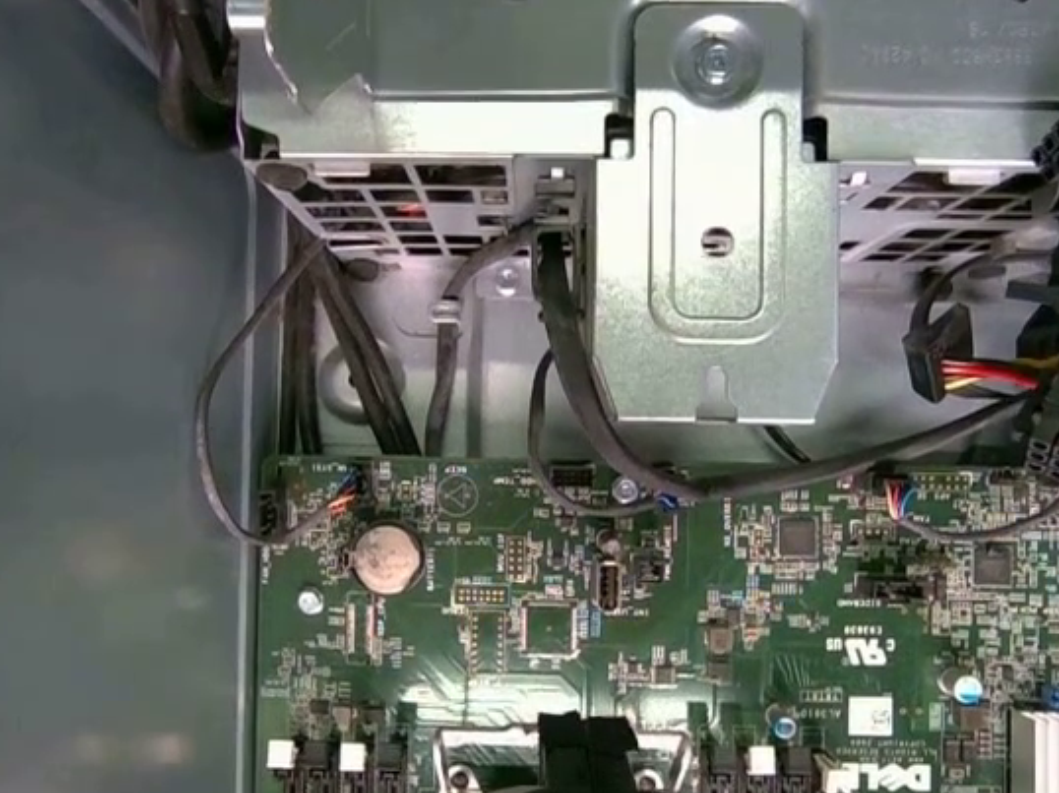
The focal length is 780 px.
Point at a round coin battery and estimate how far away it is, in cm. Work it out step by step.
Pixel: (386, 555)
Edge pixels: (360, 529), (413, 582)
Size in pixels = √((413 - 360)² + (582 - 529)²) = 75 px
True size ≈ 2.2 cm
Distance from the camera = focal length · true size / size in pixels = 780 · 2.2 / 75 = 22.9 cm
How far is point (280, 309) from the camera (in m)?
0.25
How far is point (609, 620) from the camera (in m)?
0.23
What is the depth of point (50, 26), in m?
0.13
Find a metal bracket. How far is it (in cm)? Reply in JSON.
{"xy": [717, 241], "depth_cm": 15.4}
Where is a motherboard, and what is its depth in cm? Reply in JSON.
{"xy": [670, 612], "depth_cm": 23.3}
